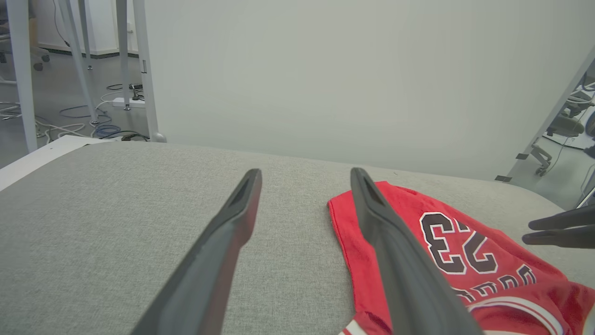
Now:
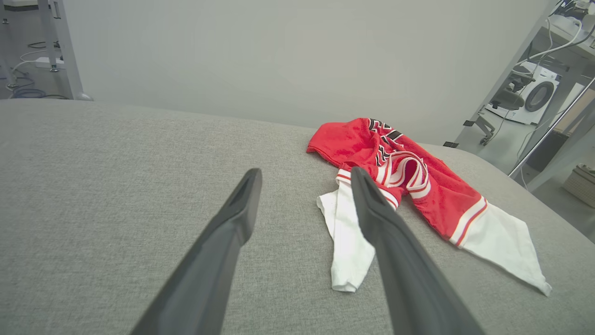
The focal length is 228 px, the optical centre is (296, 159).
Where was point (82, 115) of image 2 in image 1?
[171, 158]
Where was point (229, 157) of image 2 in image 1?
[292, 197]
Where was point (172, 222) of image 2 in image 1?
[254, 256]
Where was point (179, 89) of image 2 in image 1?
[237, 128]
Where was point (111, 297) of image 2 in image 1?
hidden
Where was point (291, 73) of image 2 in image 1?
[337, 113]
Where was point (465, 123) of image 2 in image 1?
[517, 157]
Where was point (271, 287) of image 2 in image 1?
[343, 322]
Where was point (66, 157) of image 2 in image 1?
[165, 196]
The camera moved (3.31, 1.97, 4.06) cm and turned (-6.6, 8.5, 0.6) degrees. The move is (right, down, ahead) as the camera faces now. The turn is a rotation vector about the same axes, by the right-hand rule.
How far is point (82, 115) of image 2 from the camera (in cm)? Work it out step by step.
Match in image 1: (171, 158)
Lens distortion: too large to triangulate
Depth by eye ≈ 31.8 cm
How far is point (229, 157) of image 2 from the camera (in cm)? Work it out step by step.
Match in image 1: (292, 197)
Lens distortion: small
Without the rotation = (292, 197) rotated by (6.6, -8.5, -0.6) degrees = (258, 171)
Parallax in x = 258 − 229 = 29 px
Pixels from centre = 258 − 296 = -38 px
Depth = (focal length × move right − pixels from centre × move ahead) ÷ parallax = (228 × 3.31 − (-38) × 4.06) ÷ 29 = (754.68 − (-154.28)) ÷ 29 = 908.96 ÷ 29 = 31.3 cm
